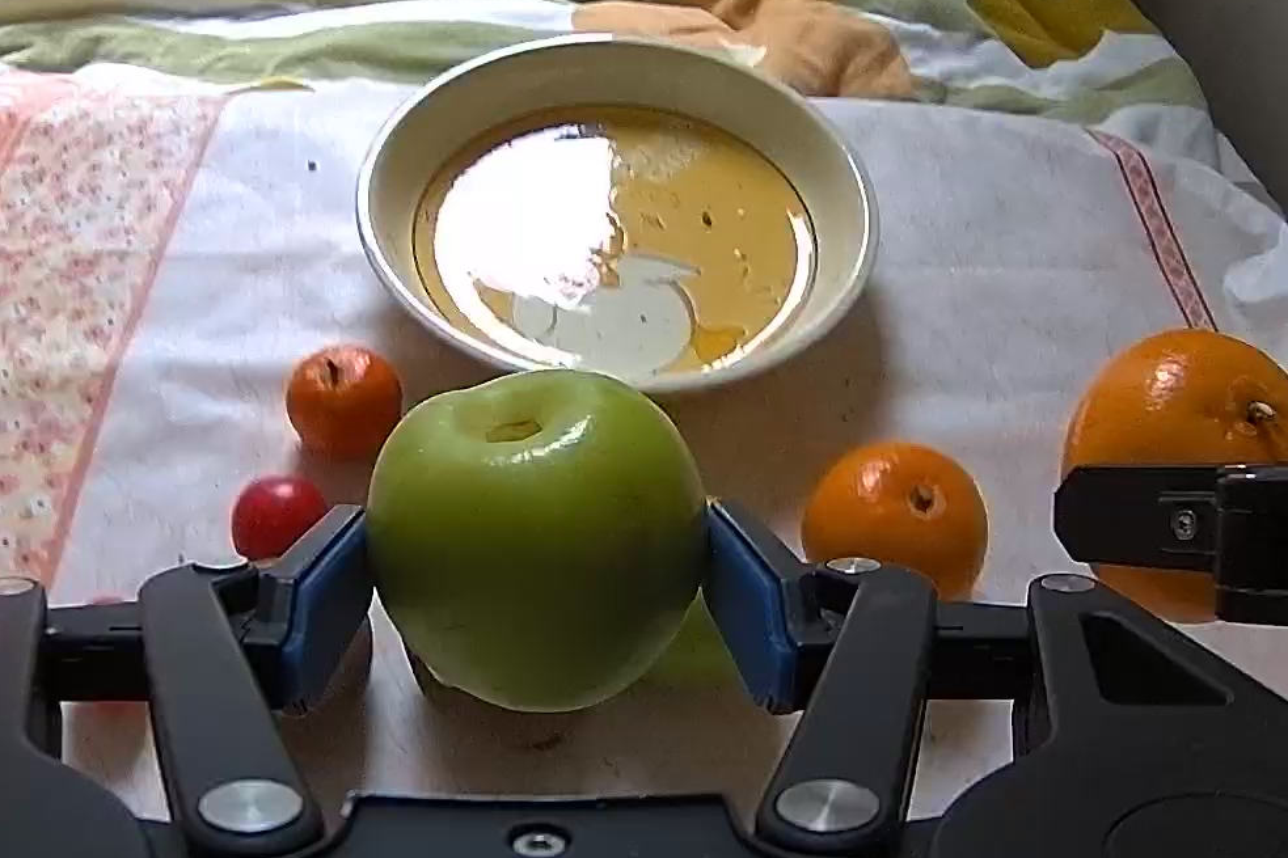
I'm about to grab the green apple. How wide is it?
48 mm

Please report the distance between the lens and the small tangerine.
316 mm

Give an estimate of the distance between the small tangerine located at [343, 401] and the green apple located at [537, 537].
202 mm

